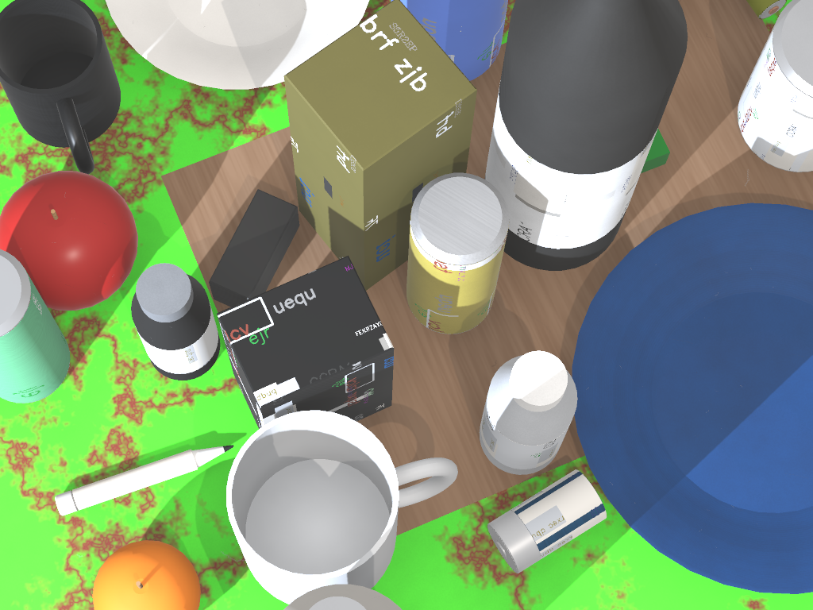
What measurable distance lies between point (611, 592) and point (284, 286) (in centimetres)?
26.5

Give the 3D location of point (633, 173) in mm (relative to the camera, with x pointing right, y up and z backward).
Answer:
(124, 72, -950)

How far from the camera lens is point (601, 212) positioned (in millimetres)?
980

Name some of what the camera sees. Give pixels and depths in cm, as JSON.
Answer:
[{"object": "marker", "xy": [136, 479], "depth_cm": 100.7}, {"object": "can", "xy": [455, 252], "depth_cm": 92.4}]

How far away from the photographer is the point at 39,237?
986 millimetres

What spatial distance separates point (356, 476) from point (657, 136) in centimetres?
28.1

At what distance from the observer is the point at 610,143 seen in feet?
2.888

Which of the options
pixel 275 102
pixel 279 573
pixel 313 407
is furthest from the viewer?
pixel 275 102

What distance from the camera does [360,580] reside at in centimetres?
94.3

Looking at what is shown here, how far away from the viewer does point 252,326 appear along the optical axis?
0.923 m

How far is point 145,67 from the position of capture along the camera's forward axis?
1.101 meters

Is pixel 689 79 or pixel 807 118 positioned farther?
pixel 689 79

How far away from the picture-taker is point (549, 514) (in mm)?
984

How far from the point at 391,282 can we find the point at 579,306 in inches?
4.55

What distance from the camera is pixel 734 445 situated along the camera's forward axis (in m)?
1.028

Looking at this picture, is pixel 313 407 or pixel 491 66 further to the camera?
pixel 491 66

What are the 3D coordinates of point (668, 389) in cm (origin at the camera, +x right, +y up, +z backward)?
(15.6, -5.0, -103.8)

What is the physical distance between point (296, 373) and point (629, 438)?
0.220 meters
